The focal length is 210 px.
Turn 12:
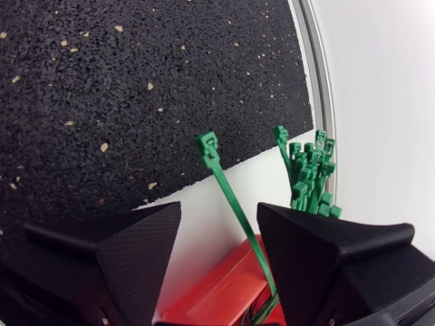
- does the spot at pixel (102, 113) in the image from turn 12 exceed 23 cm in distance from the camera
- No.
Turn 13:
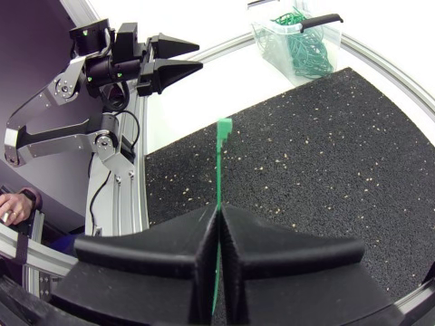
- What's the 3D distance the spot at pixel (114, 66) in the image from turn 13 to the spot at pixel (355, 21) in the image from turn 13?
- 66.2 cm.
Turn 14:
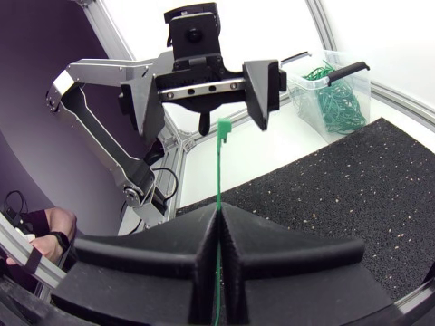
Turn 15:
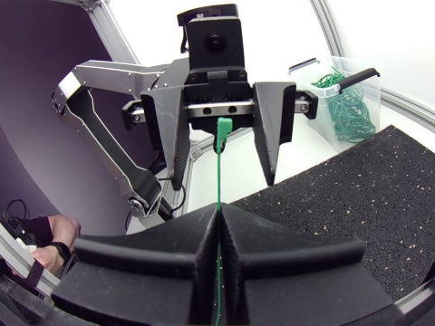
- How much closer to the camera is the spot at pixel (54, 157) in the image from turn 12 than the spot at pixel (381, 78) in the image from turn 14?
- 37.7 cm.
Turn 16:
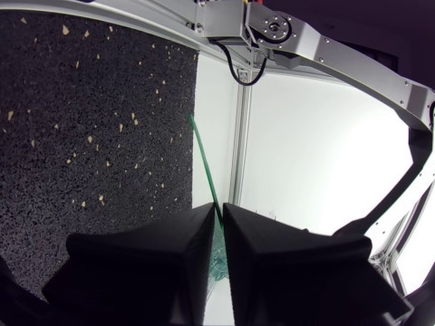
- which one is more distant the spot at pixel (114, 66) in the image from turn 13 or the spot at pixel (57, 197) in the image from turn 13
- The spot at pixel (57, 197) in the image from turn 13.
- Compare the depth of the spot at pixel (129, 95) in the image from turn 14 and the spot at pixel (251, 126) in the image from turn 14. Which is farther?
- The spot at pixel (251, 126) in the image from turn 14.
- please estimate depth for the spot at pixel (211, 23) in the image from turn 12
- 14.7 cm.
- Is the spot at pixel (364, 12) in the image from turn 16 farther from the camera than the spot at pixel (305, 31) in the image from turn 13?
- Yes.
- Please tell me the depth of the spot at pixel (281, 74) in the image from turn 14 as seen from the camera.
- 17.4 cm.
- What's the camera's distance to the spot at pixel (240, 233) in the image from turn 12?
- 20.8 cm.
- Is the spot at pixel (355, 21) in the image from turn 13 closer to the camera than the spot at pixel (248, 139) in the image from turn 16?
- Yes.
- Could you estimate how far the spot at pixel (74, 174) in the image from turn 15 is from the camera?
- 140.3 cm.
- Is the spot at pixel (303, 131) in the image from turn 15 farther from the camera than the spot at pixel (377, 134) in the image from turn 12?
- Yes.
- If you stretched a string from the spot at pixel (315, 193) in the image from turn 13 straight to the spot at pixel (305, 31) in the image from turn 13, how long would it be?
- 33.3 cm.
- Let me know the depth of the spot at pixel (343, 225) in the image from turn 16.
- 69.9 cm.
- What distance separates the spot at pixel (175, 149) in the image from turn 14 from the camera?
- 75.5 cm.
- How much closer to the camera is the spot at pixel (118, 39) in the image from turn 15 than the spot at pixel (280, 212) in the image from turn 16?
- 20.4 cm.
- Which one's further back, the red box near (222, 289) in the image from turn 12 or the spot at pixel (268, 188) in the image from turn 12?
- The spot at pixel (268, 188) in the image from turn 12.
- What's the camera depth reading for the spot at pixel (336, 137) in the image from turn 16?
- 61.7 cm.
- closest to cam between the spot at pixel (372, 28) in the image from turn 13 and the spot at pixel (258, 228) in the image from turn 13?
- The spot at pixel (258, 228) in the image from turn 13.
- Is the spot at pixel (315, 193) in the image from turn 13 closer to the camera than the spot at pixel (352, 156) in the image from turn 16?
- Yes.
